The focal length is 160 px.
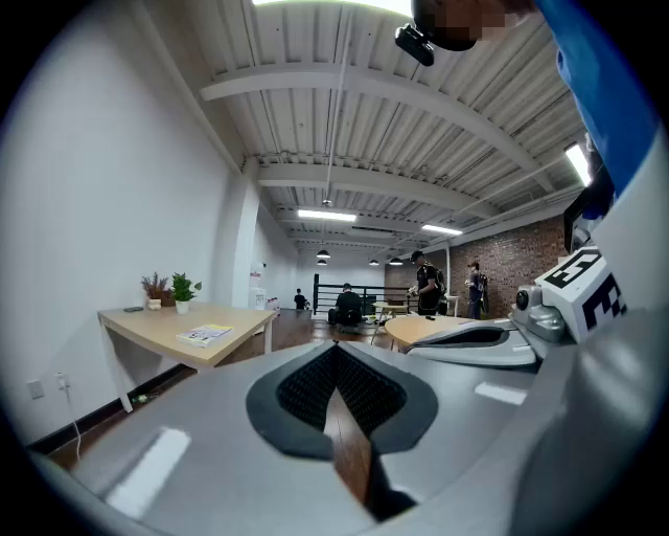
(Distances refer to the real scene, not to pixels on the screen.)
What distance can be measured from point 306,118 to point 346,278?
14.134 ft

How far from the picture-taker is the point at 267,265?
404.6 cm

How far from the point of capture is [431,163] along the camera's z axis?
2.162 meters

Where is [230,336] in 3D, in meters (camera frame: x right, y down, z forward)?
(-0.522, 0.368, 0.672)

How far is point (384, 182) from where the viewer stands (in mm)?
2505

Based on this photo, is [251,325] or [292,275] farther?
[292,275]

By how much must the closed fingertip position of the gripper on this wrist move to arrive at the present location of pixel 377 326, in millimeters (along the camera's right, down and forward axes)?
(775, 1041, 2498)

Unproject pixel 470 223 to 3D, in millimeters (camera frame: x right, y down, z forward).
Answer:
(4105, -1215, 3735)

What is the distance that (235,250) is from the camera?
1980 mm

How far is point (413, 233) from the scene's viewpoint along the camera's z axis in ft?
16.405

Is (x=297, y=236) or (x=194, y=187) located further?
(x=297, y=236)

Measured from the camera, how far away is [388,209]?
406.0 cm

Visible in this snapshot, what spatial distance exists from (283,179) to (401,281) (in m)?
4.859

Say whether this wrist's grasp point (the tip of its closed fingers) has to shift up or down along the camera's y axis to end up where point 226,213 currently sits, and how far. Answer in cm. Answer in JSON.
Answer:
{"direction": "up", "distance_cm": 81.0}

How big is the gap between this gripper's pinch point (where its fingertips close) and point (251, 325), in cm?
103.9

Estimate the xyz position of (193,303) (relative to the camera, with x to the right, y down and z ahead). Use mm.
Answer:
(-1398, 391, 1245)

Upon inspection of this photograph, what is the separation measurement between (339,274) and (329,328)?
2.014m

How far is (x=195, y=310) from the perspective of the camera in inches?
40.04

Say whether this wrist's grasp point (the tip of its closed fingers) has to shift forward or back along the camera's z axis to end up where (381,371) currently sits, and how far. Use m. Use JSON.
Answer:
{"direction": "back", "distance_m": 0.047}

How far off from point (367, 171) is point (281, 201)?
2406 millimetres

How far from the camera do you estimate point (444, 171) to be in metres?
2.249

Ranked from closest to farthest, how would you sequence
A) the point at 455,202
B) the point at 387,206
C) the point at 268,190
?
1. the point at 455,202
2. the point at 268,190
3. the point at 387,206

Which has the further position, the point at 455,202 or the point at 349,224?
the point at 349,224

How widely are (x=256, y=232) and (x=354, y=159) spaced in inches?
98.40

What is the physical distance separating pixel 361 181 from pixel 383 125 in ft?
3.187

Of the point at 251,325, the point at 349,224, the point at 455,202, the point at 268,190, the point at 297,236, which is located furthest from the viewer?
the point at 297,236

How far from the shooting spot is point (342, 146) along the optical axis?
203.5 cm
